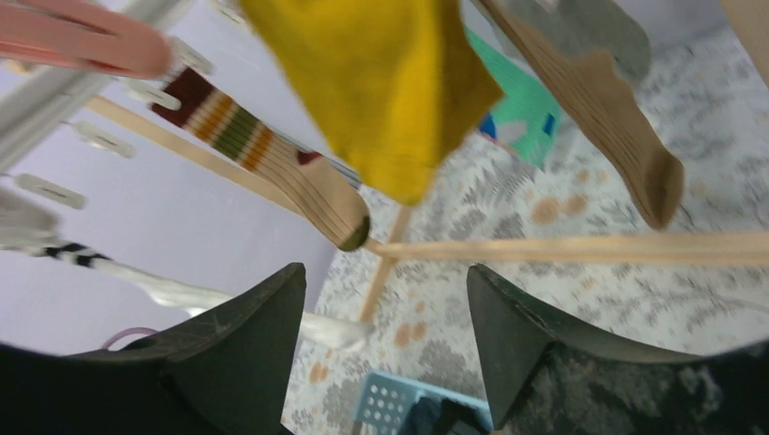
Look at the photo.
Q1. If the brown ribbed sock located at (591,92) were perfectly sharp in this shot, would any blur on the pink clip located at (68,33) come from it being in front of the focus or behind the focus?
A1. In front of the focus

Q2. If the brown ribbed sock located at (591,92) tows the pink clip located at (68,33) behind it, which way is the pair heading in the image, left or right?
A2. Right

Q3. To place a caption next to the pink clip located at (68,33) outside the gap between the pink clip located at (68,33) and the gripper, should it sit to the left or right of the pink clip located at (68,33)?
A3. Left

